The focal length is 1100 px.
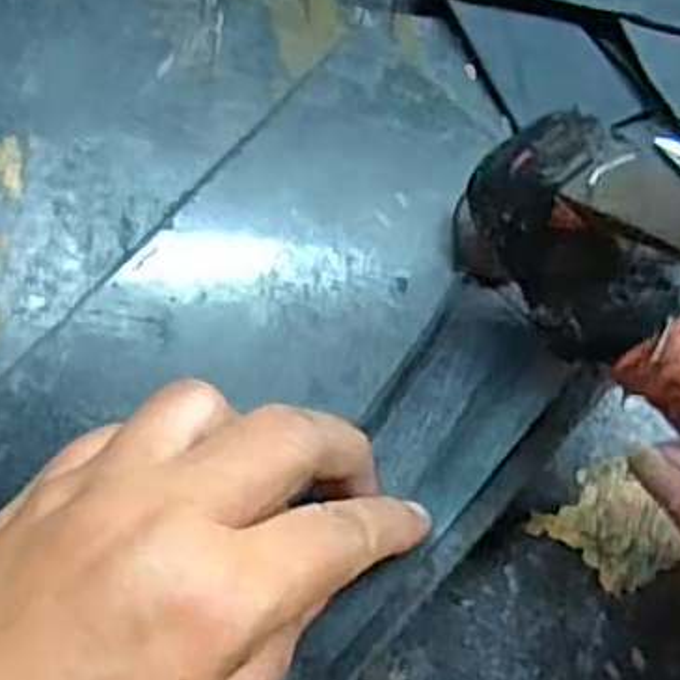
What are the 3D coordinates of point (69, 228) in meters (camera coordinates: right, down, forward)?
(-0.086, -0.035, 0.346)

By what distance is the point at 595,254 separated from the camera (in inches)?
9.97

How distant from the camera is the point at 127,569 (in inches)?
8.78

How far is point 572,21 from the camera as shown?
0.365 meters

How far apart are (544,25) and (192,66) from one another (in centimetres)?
11.5

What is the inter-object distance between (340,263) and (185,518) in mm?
117

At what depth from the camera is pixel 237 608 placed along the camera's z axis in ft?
0.737

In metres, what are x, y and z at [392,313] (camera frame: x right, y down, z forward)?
(0.015, -0.007, 0.321)

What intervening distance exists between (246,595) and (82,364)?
4.41 inches

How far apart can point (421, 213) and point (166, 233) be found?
76 millimetres

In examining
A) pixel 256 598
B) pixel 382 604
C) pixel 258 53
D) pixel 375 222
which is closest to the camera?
pixel 256 598

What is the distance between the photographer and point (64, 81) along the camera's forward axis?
36.2 cm

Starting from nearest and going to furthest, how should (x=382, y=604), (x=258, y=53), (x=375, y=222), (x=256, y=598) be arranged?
(x=256, y=598)
(x=382, y=604)
(x=375, y=222)
(x=258, y=53)

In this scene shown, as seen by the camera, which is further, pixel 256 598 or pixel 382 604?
pixel 382 604

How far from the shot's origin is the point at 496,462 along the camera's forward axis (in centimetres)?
30.7

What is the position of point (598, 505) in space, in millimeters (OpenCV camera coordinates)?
(77, 50, 330)

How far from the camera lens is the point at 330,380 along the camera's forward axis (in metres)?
0.313

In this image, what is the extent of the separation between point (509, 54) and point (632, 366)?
0.472ft

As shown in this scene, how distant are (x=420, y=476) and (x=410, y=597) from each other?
33mm

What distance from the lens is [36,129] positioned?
1.168 ft

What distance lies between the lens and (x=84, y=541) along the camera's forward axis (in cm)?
22.9

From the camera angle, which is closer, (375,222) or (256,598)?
(256,598)
